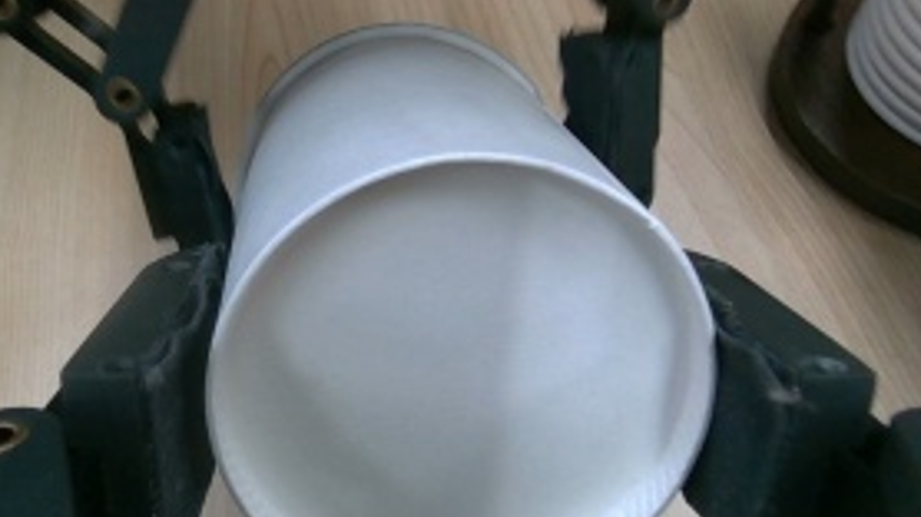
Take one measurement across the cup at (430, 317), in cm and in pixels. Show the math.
Physical size ≈ 5.1 cm
Edges: (227, 283), (713, 366)
Size in the image = √((713 − 227)² + (366 − 283)²) = 493 px
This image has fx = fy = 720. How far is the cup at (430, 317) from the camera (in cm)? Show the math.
Distance = focal length × physical size / size in the image = 720 × 5.1 / 493 = 7.4 cm
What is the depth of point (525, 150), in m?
0.07
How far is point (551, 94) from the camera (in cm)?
23.2
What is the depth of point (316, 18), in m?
0.27
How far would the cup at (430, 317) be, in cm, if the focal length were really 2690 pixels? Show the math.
Distance = focal length × physical size / size in the image = 2690 × 5.1 / 493 = 27.8 cm
